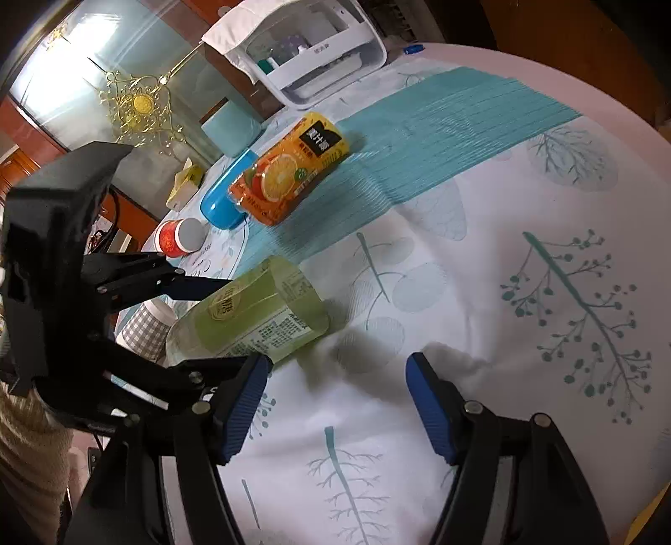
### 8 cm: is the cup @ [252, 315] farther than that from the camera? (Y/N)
Y

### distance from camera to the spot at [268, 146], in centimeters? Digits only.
42.3

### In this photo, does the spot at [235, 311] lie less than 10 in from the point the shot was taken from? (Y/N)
Y

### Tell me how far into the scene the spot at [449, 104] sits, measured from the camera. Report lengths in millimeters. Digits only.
215

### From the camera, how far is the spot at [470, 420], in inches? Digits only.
2.6

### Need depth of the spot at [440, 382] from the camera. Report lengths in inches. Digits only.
3.6

